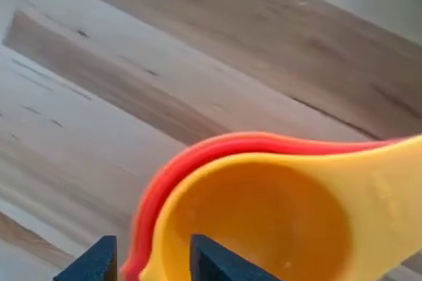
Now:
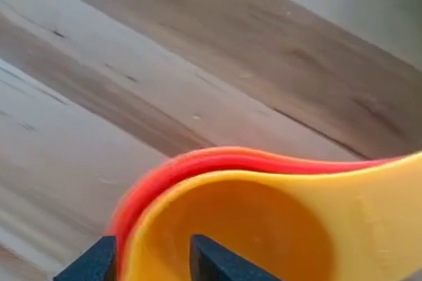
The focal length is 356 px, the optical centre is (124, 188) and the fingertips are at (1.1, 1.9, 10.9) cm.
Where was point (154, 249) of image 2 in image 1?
[177, 228]
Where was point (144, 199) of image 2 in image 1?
[167, 181]
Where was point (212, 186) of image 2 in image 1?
[231, 169]
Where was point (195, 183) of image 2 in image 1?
[214, 167]
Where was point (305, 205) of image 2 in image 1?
[320, 183]
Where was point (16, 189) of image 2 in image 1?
[46, 180]
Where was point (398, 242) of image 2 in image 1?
[409, 214]
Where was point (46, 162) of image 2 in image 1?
[73, 154]
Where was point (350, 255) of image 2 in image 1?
[363, 228]
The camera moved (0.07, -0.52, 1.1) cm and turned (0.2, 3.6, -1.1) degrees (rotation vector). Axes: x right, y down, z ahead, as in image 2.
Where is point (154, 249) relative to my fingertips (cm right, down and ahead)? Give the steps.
Same point in image 1: (177, 228)
Lens distortion: small
Without the rotation = (177, 228) rotated by (-0.2, -3.6, 1.1) degrees = (154, 230)
Parallax in y = 230 - 249 = -19 px
Pixels from centre = 230 - 188 = 42 px
Depth = (focal length · move down - pixels from centre · move ahead) / parallax = (356 · (-0.52) - 42 · 1.1) / (-19) = (-185.12 - 46.2) / (-19) = -231.32 / (-19) = 12.2 cm
Right of the camera = (x - centre x) · depth / focal length = (154 - 124) · 12.2 / 356 = 1.0 cm
Down from the camera = (y - centre y) · depth / focal length = (249 - 188) · 12.2 / 356 = 2.1 cm
From the fingertips = (right, down, depth) - fingertips = (1.0, 2.1, 12.2) - (1.1, 1.9, 10.9) = (-0.1, 0.2, 1.3) cm
Is that point where the fingertips would close? maybe
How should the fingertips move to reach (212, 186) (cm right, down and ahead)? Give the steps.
Same point in image 1: (231, 169)
Lens distortion: small
Without the rotation = (231, 169) rotated by (-0.2, -3.6, 1.1) degrees = (207, 172)
Parallax in y = 172 - 186 = -14 px
Pixels from centre = 172 - 188 = -16 px
Depth = (focal length · move down - pixels from centre · move ahead) / parallax = (356 · (-0.52) - (-16) · 1.1) / (-14) = (-185.12 - (-17.6)) / (-14) = -167.52 / (-14) = 12.0 cm
Right of the camera = (x - centre x) · depth / focal length = (212 - 124) · 12.0 / 356 = 3.0 cm
Down from the camera = (y - centre y) · depth / focal length = (186 - 188) · 12.0 / 356 = -0.1 cm
From the fingertips = (right, down, depth) - fingertips = (3.0, -0.1, 12.0) - (1.1, 1.9, 10.9) = (1.9, -2.0, 1.1) cm
Is that point where the fingertips would close? no
